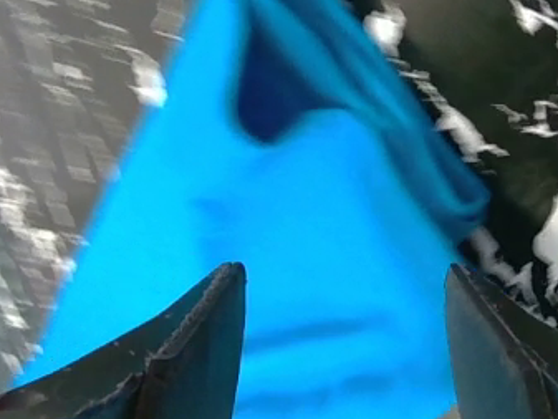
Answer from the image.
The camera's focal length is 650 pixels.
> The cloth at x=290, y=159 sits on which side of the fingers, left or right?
From the hand's current position, the cloth at x=290, y=159 is to the left.
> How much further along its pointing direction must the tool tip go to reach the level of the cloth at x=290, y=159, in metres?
Depth-wise, along the approach, the cloth at x=290, y=159 lies in front of the fingers by 0.066 metres.
